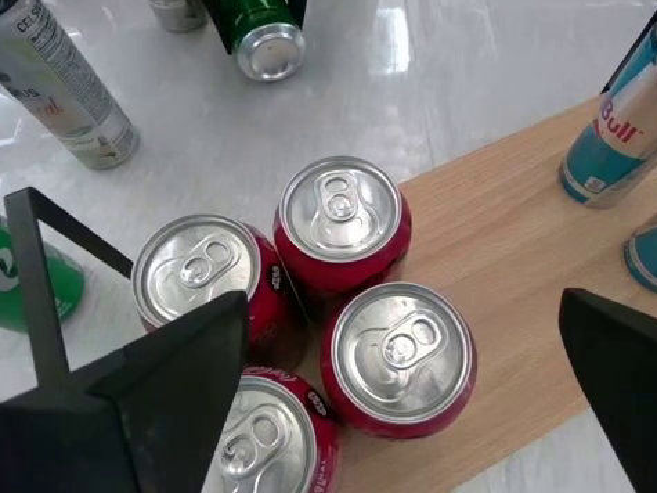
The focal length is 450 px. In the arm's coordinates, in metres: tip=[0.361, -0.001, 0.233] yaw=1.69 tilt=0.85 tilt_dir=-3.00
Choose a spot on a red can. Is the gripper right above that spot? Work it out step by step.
Red can: at (397, 363)
Spot straight below the gripper: (396, 379)
Offset right in the image ≈ 0.001 m
Offset up in the image ≈ 0.006 m
Image right, in the arm's axes = (cos(yaw), sin(yaw)) = (cos(1.69), sin(1.69)) = (-0.119, 0.993)
Image up, in the arm's axes = (-sin(yaw), cos(yaw)) = (-0.993, -0.119)
Move = offset right × image right + offset up × image up = 0.001 × (-0.119, 0.993) + 0.006 × (-0.993, -0.119) = (-0.006, 0.000) m
Target = tip + move = (0.361, -0.001) + (-0.006, 0.000) = (0.355, -0.001) m
Distance to move = √((-0.006)² + 0.000²) = 0.006 m
Lined up (within 0.02 m)? 0.006 < 0.02, so yes
